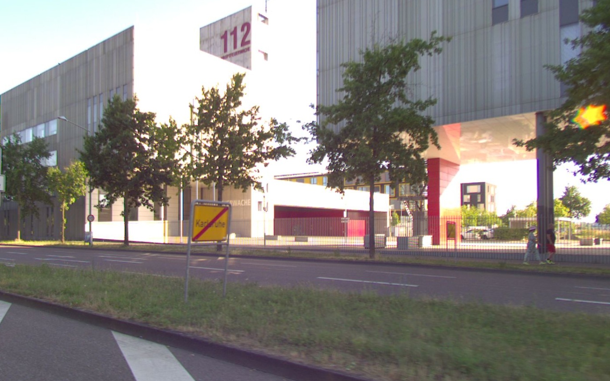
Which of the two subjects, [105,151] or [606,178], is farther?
[105,151]

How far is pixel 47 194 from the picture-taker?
125 ft

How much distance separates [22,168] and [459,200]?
42.2 metres

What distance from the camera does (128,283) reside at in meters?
9.46

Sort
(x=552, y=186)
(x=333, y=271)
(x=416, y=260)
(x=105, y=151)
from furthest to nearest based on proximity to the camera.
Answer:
(x=105, y=151)
(x=552, y=186)
(x=416, y=260)
(x=333, y=271)

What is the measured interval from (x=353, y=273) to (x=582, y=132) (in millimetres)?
8818

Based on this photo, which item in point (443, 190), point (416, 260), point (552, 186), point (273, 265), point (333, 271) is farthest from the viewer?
point (443, 190)

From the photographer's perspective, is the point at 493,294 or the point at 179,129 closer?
the point at 493,294

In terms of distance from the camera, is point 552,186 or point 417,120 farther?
point 552,186

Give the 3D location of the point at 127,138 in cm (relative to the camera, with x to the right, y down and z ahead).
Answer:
(-1215, -350, 2951)

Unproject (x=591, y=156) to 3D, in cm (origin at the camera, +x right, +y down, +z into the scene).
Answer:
(920, -104, 1581)

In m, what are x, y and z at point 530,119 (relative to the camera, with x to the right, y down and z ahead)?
(11.76, -3.59, 25.40)

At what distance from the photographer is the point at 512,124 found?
26.5 metres

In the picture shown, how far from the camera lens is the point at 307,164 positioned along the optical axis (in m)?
23.7

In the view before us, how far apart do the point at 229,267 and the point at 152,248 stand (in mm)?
18685

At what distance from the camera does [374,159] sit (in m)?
21.2

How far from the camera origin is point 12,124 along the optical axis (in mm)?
61275

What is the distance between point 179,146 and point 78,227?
1190 inches

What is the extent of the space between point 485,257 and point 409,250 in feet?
14.9

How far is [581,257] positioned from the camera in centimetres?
2228

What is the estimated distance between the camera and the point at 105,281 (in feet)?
31.5

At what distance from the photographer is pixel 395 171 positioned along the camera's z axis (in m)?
19.9

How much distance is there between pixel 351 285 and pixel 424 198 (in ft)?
95.3
